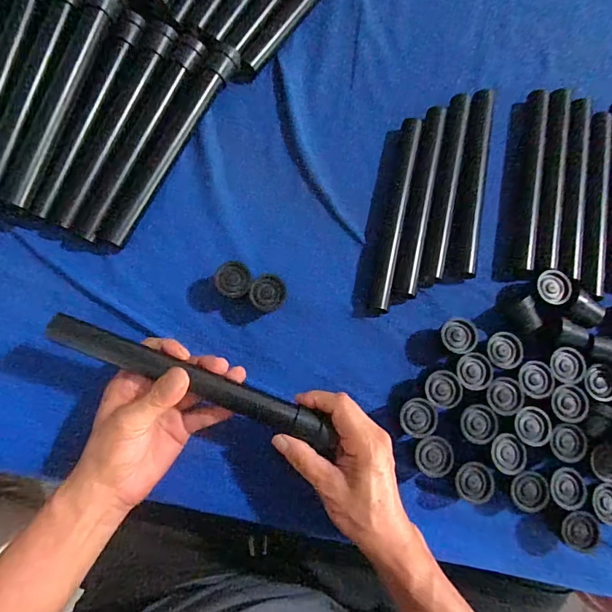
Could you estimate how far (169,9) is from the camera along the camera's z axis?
1.500ft

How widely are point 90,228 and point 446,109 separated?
1.315ft

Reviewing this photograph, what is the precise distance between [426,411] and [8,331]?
0.412 m

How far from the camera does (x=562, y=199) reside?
0.451 metres

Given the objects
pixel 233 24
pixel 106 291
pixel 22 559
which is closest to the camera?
pixel 22 559

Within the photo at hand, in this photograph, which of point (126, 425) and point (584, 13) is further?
point (584, 13)

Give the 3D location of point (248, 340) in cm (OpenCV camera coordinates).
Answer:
(-5.8, 3.5, 42.1)

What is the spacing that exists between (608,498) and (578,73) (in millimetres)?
465

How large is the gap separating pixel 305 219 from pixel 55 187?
25.1 centimetres

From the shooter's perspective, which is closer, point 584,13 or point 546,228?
point 546,228

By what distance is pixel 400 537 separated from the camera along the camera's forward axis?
0.331m

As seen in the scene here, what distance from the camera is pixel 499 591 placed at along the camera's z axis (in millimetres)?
573

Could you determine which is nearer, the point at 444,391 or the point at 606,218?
the point at 444,391

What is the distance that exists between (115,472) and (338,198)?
1.096 ft

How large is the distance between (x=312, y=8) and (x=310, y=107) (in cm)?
12.6

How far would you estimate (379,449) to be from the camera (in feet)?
1.093

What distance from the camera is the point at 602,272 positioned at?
43.3 cm

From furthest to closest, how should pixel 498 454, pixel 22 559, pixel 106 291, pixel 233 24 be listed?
1. pixel 233 24
2. pixel 106 291
3. pixel 498 454
4. pixel 22 559

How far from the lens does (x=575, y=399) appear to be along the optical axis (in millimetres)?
397

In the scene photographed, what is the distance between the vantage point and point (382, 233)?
0.443 metres

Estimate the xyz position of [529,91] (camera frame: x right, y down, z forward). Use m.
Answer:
(0.263, -0.253, 0.490)

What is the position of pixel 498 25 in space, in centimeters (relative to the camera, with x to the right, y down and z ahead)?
(23.7, -34.5, 51.1)

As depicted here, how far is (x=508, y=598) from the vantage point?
0.564 meters
